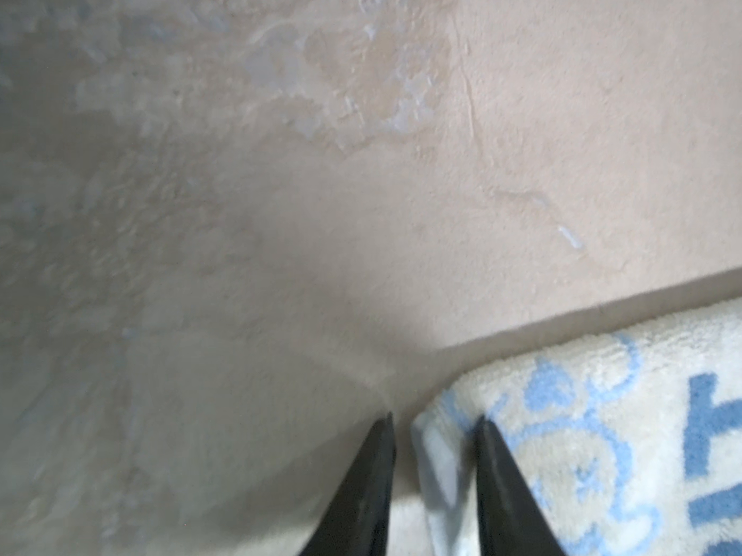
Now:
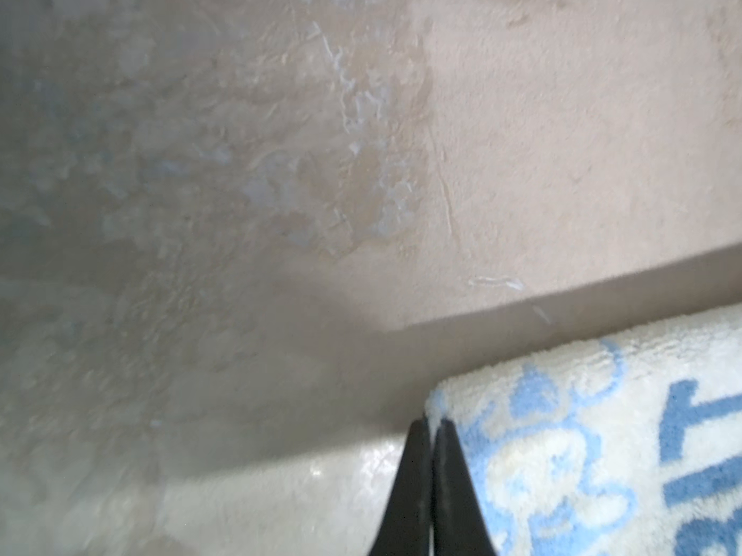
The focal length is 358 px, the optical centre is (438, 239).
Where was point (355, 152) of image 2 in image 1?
[370, 35]
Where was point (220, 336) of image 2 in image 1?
[209, 234]
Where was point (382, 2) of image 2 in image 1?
out of view
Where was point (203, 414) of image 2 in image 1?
[186, 324]
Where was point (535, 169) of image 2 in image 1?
[564, 73]
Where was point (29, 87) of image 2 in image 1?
out of view
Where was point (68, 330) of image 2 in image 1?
[27, 214]
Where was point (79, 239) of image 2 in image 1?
[45, 106]
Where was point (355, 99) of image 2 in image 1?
out of view
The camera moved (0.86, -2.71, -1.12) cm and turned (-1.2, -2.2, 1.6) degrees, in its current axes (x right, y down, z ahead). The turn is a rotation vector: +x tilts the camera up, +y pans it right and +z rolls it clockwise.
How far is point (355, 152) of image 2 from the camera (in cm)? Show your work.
Match in image 1: (370, 35)
Lens distortion: small, but non-square pixels can throw off triangulation
Depth: about 10.3 cm
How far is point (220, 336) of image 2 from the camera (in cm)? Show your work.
Match in image 1: (209, 234)
Lens distortion: small
Corrected for the turn = (209, 234) rotated by (1.2, 2.2, -1.6) degrees = (228, 233)
Parallax in y = 233 - 336 = -103 px
Pixels from centre = 233 - 239 = -6 px
Depth = (focal length * move down - pixels from centre * move ahead) / parallax = (358 * (-2.71) - (-6) * (-1.12)) / (-103) = (-970.18 - 6.72) / (-103) = -976.9 / (-103) = 9.5 cm
